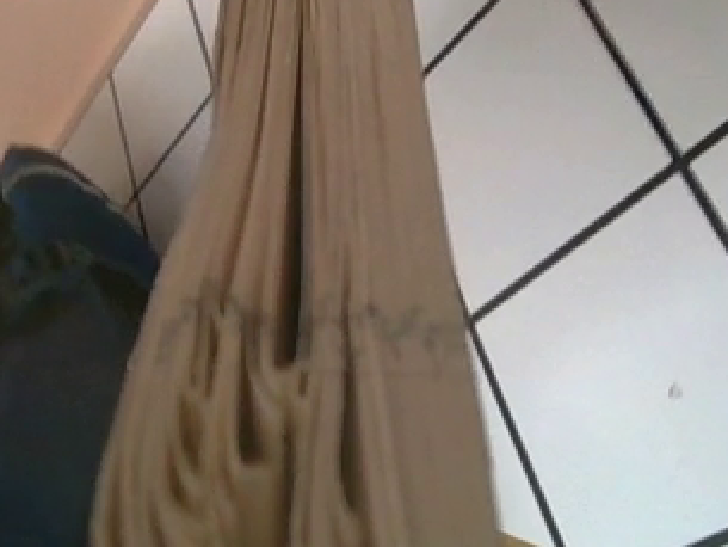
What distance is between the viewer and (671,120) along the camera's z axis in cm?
29.9

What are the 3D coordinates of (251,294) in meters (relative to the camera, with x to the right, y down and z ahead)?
(-0.008, 0.001, 0.069)

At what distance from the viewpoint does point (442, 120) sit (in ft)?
1.225

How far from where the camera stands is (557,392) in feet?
1.070

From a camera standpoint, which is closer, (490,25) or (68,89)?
(490,25)

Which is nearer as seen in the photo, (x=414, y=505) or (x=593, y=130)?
(x=414, y=505)

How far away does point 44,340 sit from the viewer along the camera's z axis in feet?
1.505

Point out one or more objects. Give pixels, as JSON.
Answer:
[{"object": "navy book", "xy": [304, 213]}]

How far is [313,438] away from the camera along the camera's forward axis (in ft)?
0.209

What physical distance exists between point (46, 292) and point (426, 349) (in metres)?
0.433

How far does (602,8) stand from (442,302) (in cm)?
27.8

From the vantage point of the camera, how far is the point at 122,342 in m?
0.458

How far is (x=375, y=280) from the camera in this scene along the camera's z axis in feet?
0.222

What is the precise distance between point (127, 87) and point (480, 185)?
31.8 cm

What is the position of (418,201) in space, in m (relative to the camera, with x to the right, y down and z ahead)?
(0.004, -0.006, 0.072)

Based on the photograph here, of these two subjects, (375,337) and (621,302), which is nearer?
(375,337)

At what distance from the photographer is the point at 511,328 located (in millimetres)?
342
